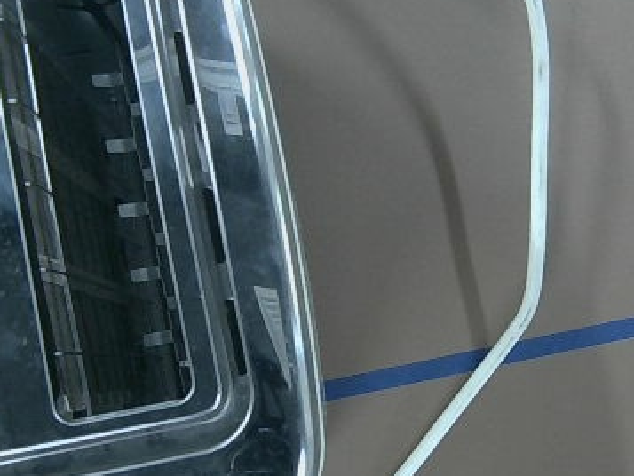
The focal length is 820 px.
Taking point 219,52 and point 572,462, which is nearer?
point 219,52

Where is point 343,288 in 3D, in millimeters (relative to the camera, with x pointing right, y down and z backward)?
(13, 25, -406)

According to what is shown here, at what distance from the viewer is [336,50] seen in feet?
1.393

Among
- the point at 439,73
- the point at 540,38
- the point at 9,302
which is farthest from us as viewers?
the point at 439,73

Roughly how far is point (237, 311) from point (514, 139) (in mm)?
236

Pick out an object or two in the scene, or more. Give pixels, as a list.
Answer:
- white cord [540, 142]

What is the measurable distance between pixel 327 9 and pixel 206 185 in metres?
0.221

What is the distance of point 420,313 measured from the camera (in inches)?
15.85

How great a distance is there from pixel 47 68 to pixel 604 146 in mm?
265

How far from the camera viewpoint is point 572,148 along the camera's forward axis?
41.4 cm

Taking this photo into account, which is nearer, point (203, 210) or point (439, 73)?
point (203, 210)

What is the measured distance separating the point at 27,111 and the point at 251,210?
80mm

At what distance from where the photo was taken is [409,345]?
400 millimetres

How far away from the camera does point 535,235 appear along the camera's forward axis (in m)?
0.401

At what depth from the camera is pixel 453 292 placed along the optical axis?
40.4cm

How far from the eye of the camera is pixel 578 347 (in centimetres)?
39.8

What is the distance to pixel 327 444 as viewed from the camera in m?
0.394

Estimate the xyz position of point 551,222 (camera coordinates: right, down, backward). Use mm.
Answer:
(118, -8, -408)
